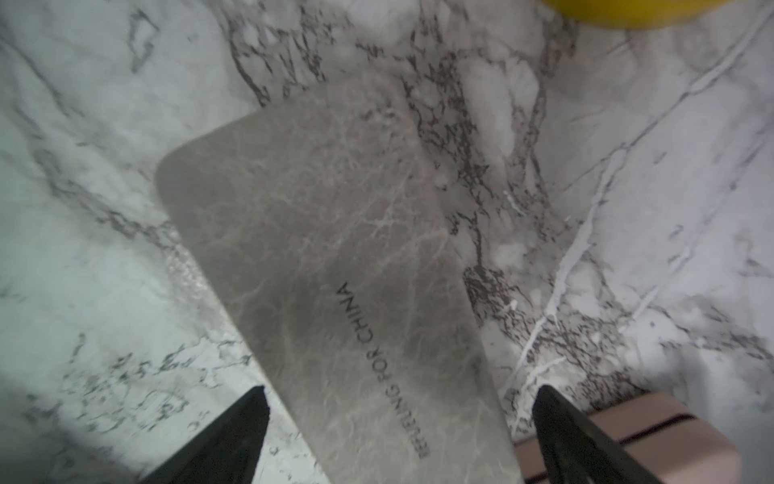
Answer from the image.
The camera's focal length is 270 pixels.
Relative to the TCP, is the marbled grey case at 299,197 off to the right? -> Nope.
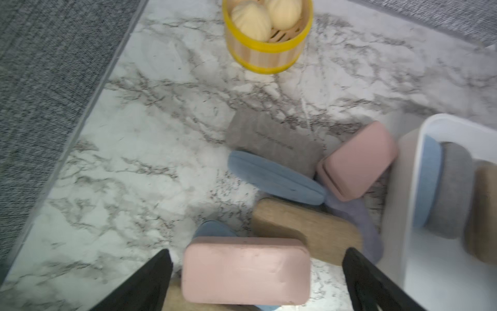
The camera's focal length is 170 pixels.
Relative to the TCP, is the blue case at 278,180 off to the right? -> Yep.
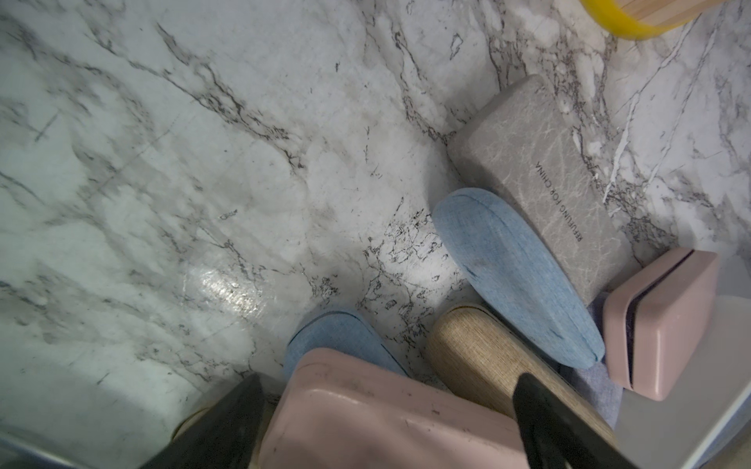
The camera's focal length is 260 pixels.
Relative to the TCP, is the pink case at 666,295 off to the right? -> Yep.
